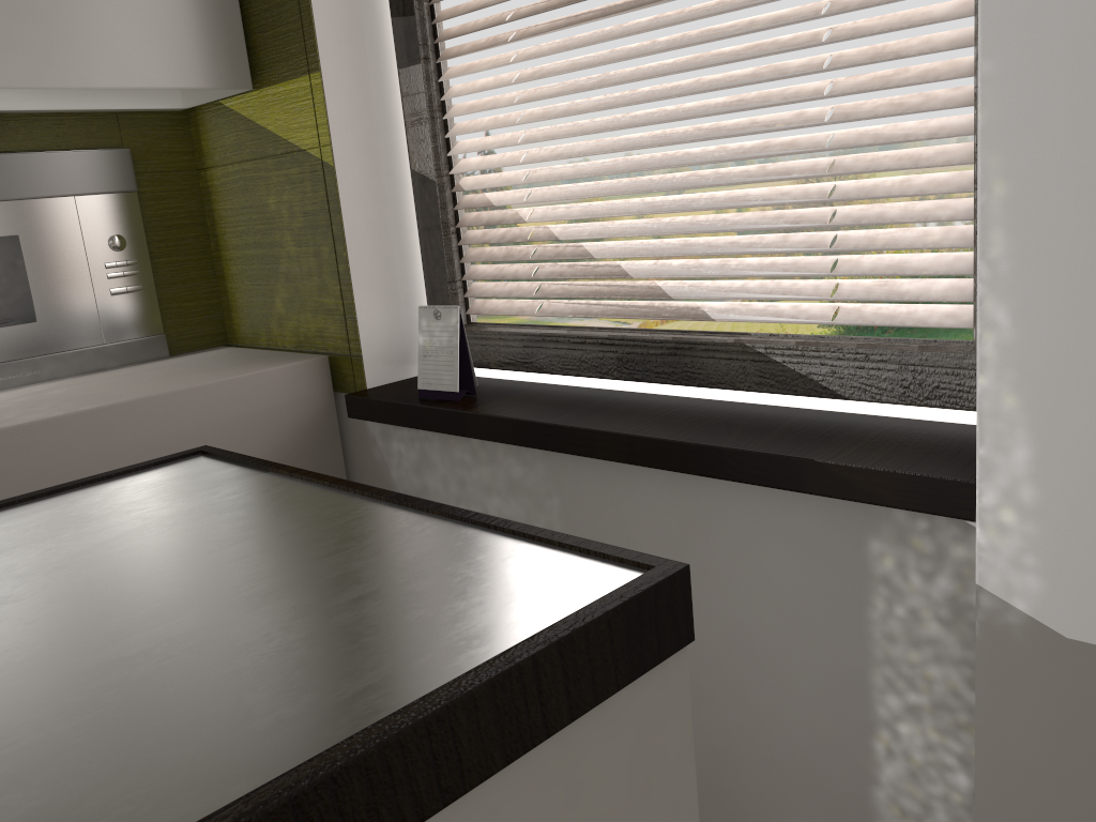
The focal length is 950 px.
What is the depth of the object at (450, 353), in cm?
176.0
